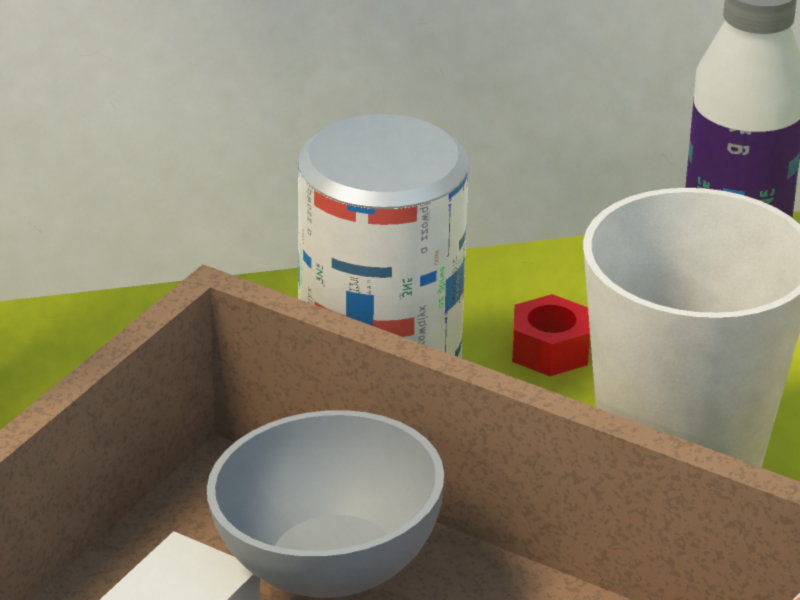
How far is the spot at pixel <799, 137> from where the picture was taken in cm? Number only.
113.3
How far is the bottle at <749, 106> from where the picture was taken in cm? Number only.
111.0
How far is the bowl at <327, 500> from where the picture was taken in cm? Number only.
98.5
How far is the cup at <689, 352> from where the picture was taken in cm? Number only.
96.7
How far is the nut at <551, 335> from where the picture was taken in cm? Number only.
110.2
